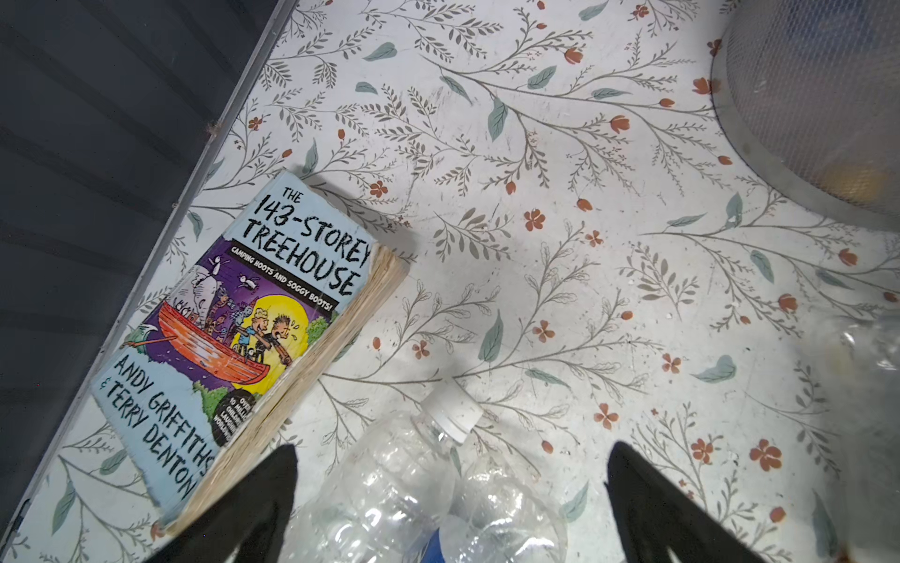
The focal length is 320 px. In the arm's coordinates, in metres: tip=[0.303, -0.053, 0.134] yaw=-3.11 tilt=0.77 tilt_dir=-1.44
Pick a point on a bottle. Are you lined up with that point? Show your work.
Bottle: at (376, 511)
Where the gripper would land, going straight down: (460, 429)
Error right in the picture ≈ -0.041 m
Error up in the picture ≈ -0.033 m
Picture right, in the arm's axes = (cos(yaw), sin(yaw)) = (cos(-3.11), sin(-3.11)) = (-1.000, -0.032)
Picture up, in the arm's axes = (-sin(yaw), cos(yaw)) = (0.032, -1.000)
Move = error right × picture right + error up × picture up = -0.041 × (-1.000, -0.032) + (-0.033) × (0.032, -1.000) = (0.040, 0.034) m
New position = tip + move = (0.303, -0.053) + (0.040, 0.034) = (0.343, -0.019) m
Length of the move = √(0.040² + 0.034²) = 0.052 m
Lined up (within 0.02 m)? 0.052 ≥ 0.02, so no
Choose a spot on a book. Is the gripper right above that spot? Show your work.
Book: at (207, 376)
Where the gripper would land, going straight down: (460, 429)
Error right in the picture ≈ -0.167 m
Error up in the picture ≈ 0.027 m
Picture right, in the arm's axes = (cos(yaw), sin(yaw)) = (cos(-3.11), sin(-3.11)) = (-1.000, -0.032)
Picture up, in the arm's axes = (-sin(yaw), cos(yaw)) = (0.032, -1.000)
Move = error right × picture right + error up × picture up = -0.167 × (-1.000, -0.032) + 0.027 × (0.032, -1.000) = (0.168, -0.022) m
New position = tip + move = (0.303, -0.053) + (0.168, -0.022) = (0.471, -0.075) m
Length of the move = √(0.168² + (-0.022)²) = 0.169 m
Lined up (within 0.02 m)? 0.169 ≥ 0.02, so no
